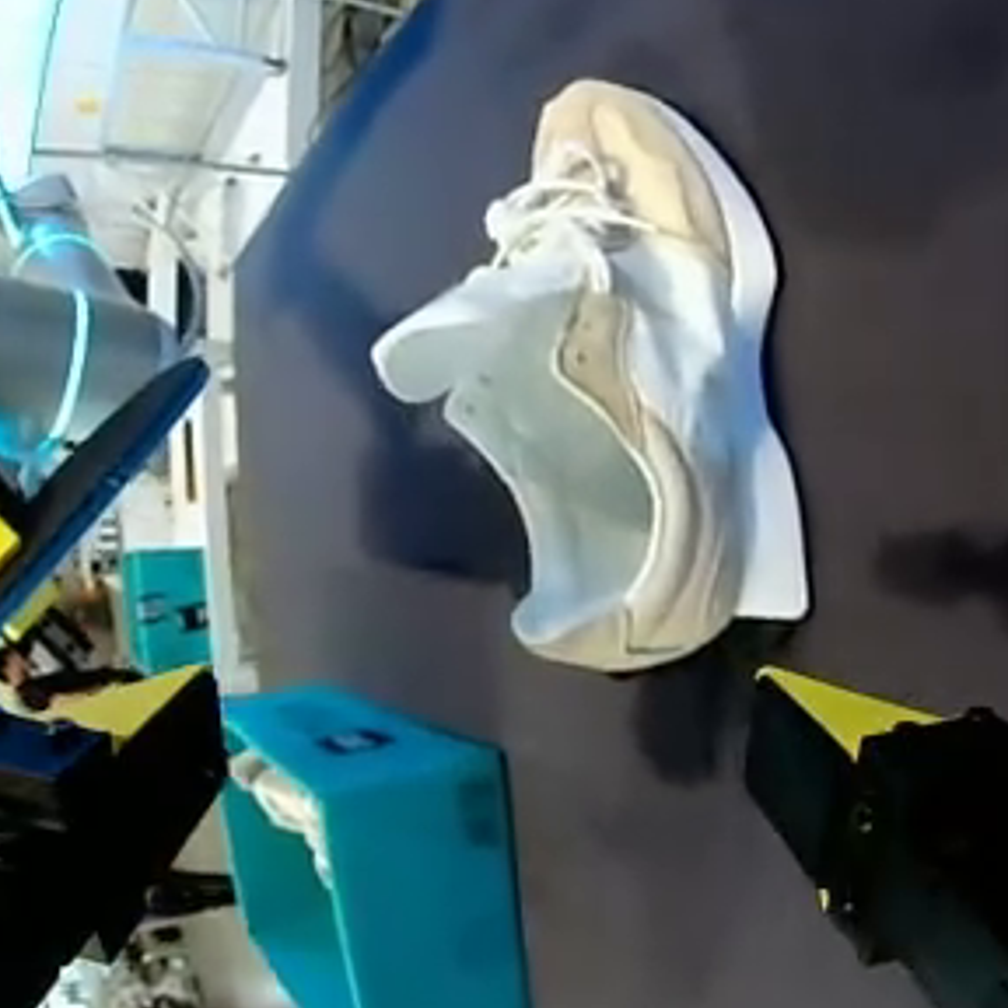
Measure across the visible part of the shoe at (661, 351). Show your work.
Actual size ≈ 14.6 cm
Endpoints: (478, 450), (768, 295)
Size in pixels = sqrt((768 - 478)^2 + (450 - 295)^2) = 329 px
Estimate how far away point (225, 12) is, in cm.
315.2
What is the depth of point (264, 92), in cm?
340.8
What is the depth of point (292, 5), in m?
3.111
